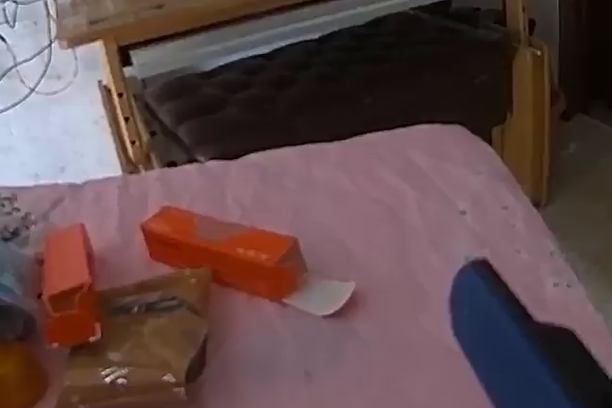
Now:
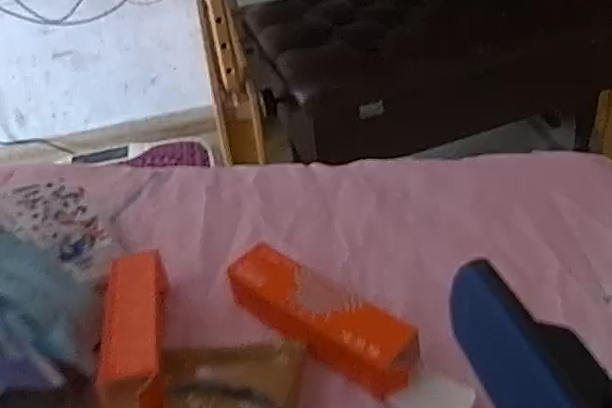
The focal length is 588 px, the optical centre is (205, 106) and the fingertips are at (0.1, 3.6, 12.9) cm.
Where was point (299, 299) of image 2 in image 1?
[200, 234]
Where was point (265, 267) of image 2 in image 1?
[171, 219]
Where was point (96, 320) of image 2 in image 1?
[36, 278]
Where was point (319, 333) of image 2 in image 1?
[218, 253]
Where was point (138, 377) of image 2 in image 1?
[75, 287]
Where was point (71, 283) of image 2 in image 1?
[13, 252]
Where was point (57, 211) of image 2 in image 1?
out of view
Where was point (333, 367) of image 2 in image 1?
[236, 287]
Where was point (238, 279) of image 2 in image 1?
[150, 231]
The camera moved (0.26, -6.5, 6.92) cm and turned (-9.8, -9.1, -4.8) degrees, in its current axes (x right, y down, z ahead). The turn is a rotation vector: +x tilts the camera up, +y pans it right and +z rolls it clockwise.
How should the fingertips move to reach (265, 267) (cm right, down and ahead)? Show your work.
Same point in image 1: (171, 219)
Lens distortion: small
Without the rotation = (171, 219) rotated by (9.8, 9.1, 4.8) degrees = (259, 118)
Shift in y = 118 - 267 = -149 px
Pixels from centre = 118 - 106 = 12 px
Depth = (focal length · move down - pixels from centre · move ahead) / shift = (588 · (-6.5) - 12 · 6.92) / (-149) = (-3822 - 83.04) / (-149) = -3905.04 / (-149) = 26.2 cm
Right of the camera ≈ 2.7 cm
Down from the camera ≈ 7.4 cm
From the fingertips = (right, down, depth) - fingertips = (2.7, 7.4, 26.2) - (0.1, 3.6, 12.9) = (2.6, 3.8, 13.3) cm
Between the fingers? no
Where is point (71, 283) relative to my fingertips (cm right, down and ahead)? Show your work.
Same point in image 1: (13, 252)
Lens distortion: large, but it mostly cancels out here
Without the rotation = (13, 252) rotated by (9.8, 9.1, 4.8) degrees = (109, 133)
Shift in y = 133 - 283 = -150 px
Pixels from centre = 133 - 106 = 27 px
Depth = (focal length · move down - pixels from centre · move ahead) / shift = (588 · (-6.5) - 27 · 6.92) / (-150) = (-3822 - 186.84) / (-150) = -4008.84 / (-150) = 26.7 cm
Right of the camera ≈ -6.4 cm
Down from the camera ≈ 8.5 cm
From the fingertips = (right, down, depth) - fingertips = (-6.4, 8.5, 26.7) - (0.1, 3.6, 12.9) = (-6.5, 4.9, 13.8) cm
Between the fingers? no
